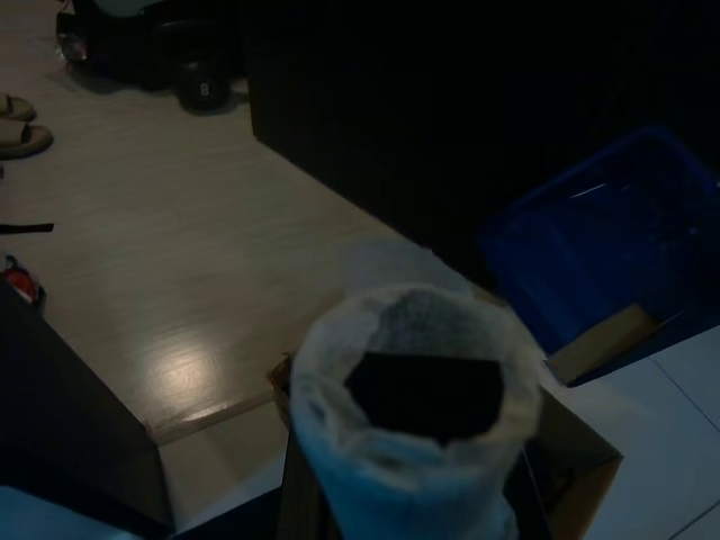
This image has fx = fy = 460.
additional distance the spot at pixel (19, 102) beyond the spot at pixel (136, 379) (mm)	399
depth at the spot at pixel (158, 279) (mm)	890
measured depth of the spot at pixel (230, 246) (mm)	947
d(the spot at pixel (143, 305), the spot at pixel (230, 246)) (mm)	200
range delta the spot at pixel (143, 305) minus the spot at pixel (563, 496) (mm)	221
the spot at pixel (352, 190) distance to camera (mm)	1020
